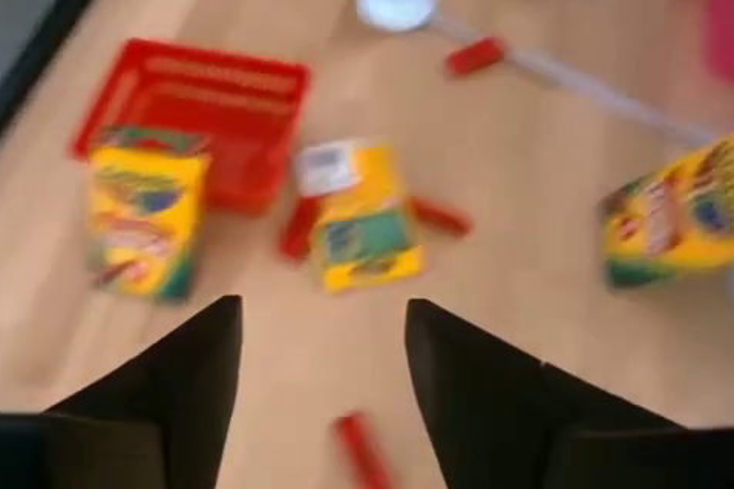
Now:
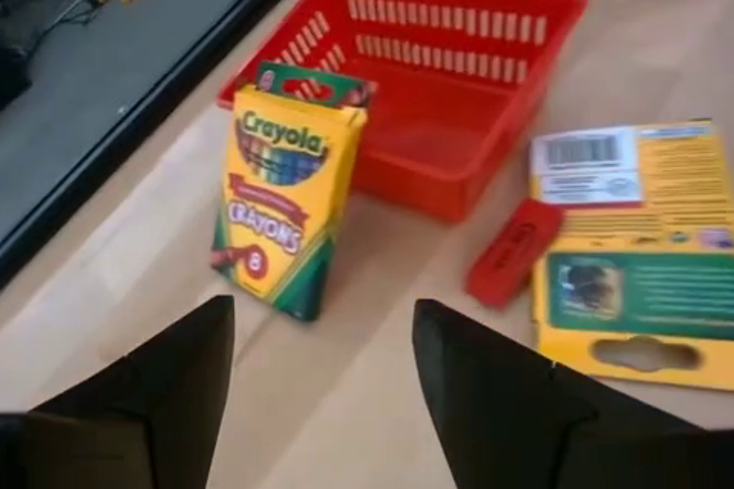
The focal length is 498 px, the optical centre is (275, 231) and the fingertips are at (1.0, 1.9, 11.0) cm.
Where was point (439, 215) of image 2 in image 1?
[251, 213]
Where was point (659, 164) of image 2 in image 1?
[363, 163]
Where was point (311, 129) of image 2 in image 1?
[165, 174]
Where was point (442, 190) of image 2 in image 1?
[256, 201]
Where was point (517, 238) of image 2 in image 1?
[300, 219]
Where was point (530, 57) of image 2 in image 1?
[282, 100]
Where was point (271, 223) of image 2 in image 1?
[144, 242]
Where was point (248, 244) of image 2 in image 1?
[126, 260]
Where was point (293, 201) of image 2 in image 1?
[159, 225]
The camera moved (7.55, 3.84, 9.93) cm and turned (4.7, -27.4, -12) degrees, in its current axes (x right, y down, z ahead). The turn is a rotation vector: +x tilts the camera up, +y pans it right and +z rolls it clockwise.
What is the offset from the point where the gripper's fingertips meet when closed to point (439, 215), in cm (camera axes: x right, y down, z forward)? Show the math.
Same point in image 1: (251, 213)
Lens distortion: small
With the camera's turn undone = (251, 213) rotated by (-4.7, 27.4, 12) degrees = (502, 277)
Parallax in x = 502 − 439 = 63 px
Pixels from centre = 502 − 275 = 227 px
Depth = (focal length × move right − pixels from centre × move ahead) / parallax = (498 × 7.55 − 227 × 9.93) / 63 = (3759.9 − 2254.11) / 63 = 1505.79 / 63 = 23.9 cm
Right of the camera = (x − centre x) × depth / focal length = (439 − 275) × 23.9 / 498 = 7.9 cm
Down from the camera = (y − centre y) × depth / focal length = (215 − 231) × 23.9 / 498 = -0.8 cm
From the fingertips = (right, down, depth) − fingertips = (7.9, -0.8, 23.9) − (1.0, 1.9, 11.0) = (6.9, -2.7, 12.9) cm
Between the fingers? no
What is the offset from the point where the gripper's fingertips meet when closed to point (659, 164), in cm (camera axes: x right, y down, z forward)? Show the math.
Same point in image 1: (363, 163)
Lens distortion: small
With the camera's turn undone = (363, 163) rotated by (-4.7, 27.4, 12) degrees = (664, 247)
Parallax in y = 247 − 164 = 83 px
Pixels from centre = 247 − 231 = 16 px
Depth = (focal length × move down − pixels from centre × move ahead) / parallax = (498 × 3.84 − 16 × 9.93) / 83 = (1912.32 − 158.88) / 83 = 1753.44 / 83 = 21.1 cm
Right of the camera ≈ 16.5 cm
Down from the camera ≈ -2.9 cm
From the fingertips = (right, down, depth) − fingertips = (16.5, -2.9, 21.1) − (1.0, 1.9, 11.0) = (15.5, -4.8, 10.1) cm
Between the fingers? no
